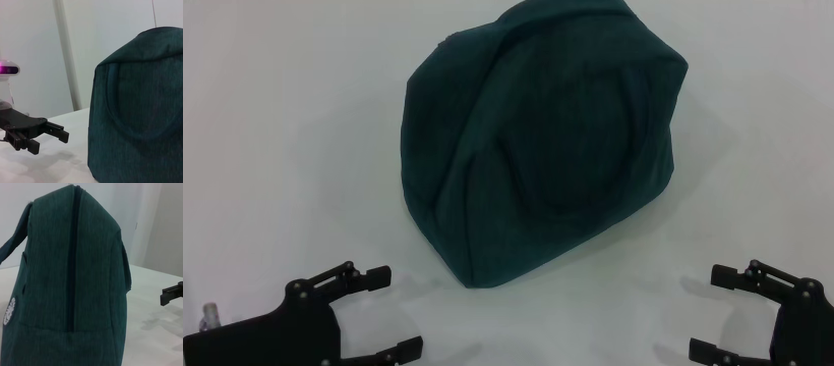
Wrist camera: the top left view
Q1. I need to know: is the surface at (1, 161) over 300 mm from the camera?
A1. Yes

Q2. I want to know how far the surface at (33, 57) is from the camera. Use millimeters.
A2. 1350

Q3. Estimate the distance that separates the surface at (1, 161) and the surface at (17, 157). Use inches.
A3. 1.3

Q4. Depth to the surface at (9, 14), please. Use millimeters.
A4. 1299

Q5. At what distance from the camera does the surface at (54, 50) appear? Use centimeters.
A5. 139.1

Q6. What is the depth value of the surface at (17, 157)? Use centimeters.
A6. 49.9

